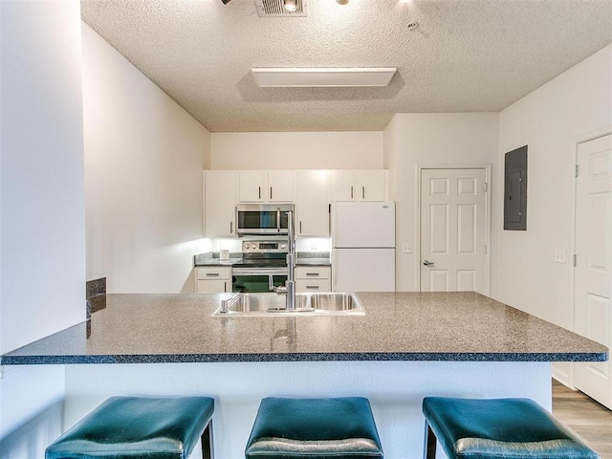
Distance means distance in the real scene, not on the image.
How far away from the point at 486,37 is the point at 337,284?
2.49 meters

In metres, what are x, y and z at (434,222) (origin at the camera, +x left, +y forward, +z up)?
(-1.45, 3.69, 0.08)

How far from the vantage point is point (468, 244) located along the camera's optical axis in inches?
145

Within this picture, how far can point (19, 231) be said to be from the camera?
109cm

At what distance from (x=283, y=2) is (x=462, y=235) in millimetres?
2995

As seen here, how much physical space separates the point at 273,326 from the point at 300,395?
0.31 metres

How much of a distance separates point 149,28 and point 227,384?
6.99ft

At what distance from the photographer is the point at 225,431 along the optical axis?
136 cm

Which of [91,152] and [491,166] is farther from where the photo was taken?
[491,166]

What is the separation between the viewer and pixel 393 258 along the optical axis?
3580mm

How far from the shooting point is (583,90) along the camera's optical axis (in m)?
2.48

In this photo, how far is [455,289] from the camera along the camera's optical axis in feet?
12.1

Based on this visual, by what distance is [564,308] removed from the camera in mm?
2697

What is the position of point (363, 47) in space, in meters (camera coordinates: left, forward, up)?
(-0.40, 2.26, 1.26)

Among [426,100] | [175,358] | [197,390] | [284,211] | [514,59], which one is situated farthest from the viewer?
[284,211]

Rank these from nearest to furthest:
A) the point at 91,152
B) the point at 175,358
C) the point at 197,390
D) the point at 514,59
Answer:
the point at 175,358 < the point at 197,390 < the point at 91,152 < the point at 514,59

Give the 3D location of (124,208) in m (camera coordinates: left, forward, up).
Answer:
(1.32, 2.38, 0.15)

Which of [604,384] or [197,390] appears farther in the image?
[604,384]

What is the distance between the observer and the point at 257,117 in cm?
379

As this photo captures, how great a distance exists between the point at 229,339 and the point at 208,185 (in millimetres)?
3270

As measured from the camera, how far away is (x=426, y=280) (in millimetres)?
3688

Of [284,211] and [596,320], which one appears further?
[284,211]

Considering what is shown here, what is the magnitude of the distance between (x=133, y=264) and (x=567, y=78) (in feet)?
12.2
